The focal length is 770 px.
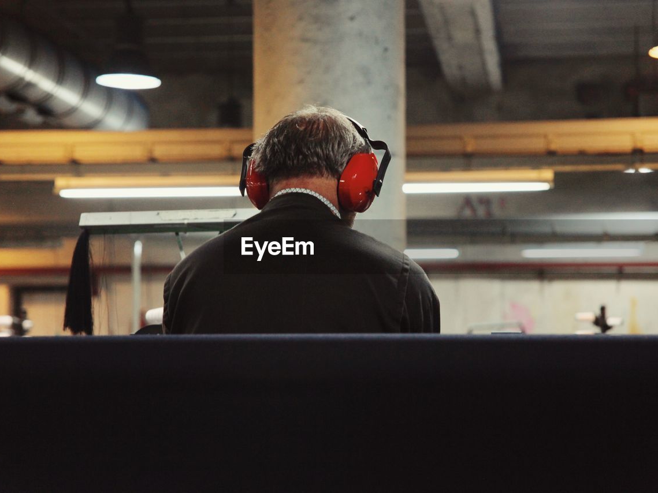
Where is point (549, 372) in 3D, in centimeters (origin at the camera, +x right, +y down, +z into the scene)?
(19, 11, 68)

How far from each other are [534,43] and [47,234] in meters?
9.35

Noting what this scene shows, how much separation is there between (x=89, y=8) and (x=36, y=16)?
2.33 feet

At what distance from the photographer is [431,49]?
34.9ft

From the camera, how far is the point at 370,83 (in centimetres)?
381

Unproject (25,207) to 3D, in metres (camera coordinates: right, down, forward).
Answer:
(-4.72, -0.61, 12.06)

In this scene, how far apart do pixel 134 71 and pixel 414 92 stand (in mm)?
5538

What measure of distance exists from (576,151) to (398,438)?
30.2ft

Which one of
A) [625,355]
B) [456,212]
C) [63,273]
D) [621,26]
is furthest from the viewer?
[63,273]

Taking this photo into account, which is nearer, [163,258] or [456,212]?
[456,212]

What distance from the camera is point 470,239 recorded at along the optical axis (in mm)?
14942

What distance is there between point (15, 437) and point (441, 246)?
14595 mm

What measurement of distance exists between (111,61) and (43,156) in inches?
162

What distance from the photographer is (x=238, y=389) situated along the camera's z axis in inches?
27.8

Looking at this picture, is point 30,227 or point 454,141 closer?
point 454,141

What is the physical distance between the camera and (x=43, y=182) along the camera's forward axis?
39.3 ft

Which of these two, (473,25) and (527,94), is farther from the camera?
(527,94)

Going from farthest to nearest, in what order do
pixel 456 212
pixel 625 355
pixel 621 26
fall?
pixel 456 212 → pixel 621 26 → pixel 625 355

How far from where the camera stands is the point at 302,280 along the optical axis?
1394 mm

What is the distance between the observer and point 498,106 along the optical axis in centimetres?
1083

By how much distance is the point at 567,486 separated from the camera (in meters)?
0.73

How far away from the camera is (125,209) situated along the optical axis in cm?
1193

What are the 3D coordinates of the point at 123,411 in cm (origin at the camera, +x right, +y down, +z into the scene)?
(-19, 16, 73)
